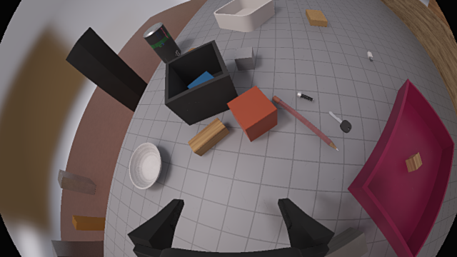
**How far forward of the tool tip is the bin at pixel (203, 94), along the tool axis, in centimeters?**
~14.3 centimeters.

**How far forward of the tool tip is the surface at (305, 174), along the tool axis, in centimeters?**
~8.8 centimeters.

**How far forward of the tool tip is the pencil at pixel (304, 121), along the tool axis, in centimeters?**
~12.9 centimeters.

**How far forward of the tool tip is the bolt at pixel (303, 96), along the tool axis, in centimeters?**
~15.6 centimeters.

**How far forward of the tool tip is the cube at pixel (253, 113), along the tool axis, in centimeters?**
~11.3 centimeters.

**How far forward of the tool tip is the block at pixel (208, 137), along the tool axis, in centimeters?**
~13.8 centimeters.

